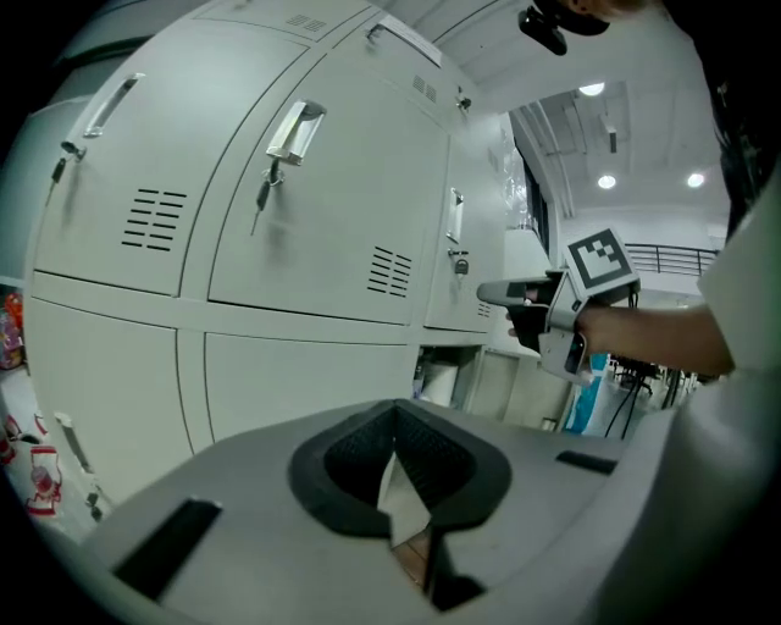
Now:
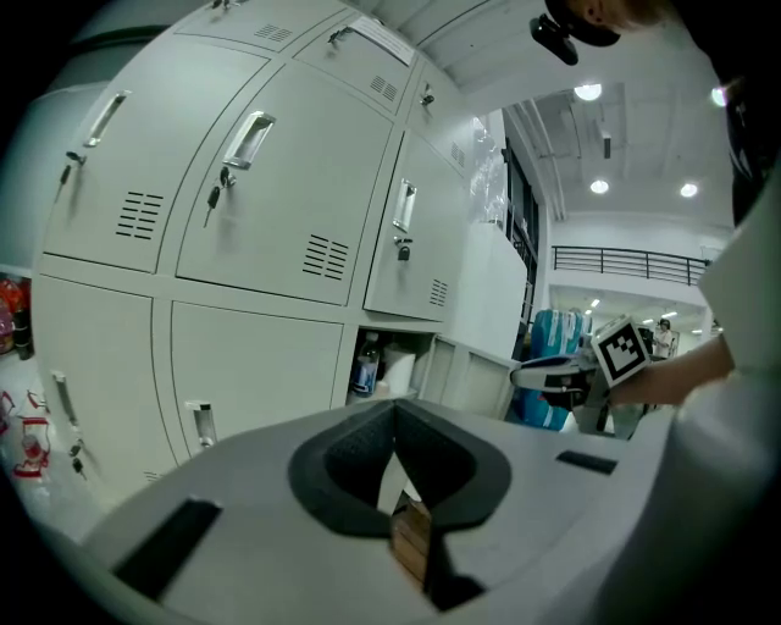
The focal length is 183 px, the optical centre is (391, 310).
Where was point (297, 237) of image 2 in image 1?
[360, 249]
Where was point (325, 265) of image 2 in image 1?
[390, 281]
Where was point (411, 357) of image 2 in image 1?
[454, 369]
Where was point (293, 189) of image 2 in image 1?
[351, 193]
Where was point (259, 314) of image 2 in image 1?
[318, 342]
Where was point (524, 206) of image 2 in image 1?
[533, 205]
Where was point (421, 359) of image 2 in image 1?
[463, 371]
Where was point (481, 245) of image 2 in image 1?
[519, 253]
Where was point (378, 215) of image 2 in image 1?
[436, 225]
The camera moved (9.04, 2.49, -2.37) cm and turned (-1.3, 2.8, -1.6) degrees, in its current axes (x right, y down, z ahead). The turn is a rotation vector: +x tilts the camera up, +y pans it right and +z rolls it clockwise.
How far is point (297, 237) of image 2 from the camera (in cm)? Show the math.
Same point in image 1: (360, 249)
Lens distortion: too large to triangulate
Depth ~ 24.6 cm
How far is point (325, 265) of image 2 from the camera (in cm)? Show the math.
Same point in image 1: (390, 281)
Lens distortion: small
Corrected for the turn = (390, 281) rotated by (1.3, -2.8, 1.6) degrees = (382, 277)
Shift in x = 382 - 325 = 57 px
Pixels from centre = 382 - 391 = -9 px
Depth = (focal length * move right - pixels from centre * move ahead) / shift = (183 * 9.04 - (-9) * (-2.37)) / 57 = (1654.32 - 21.33) / 57 = 1632.99 / 57 = 28.6 cm
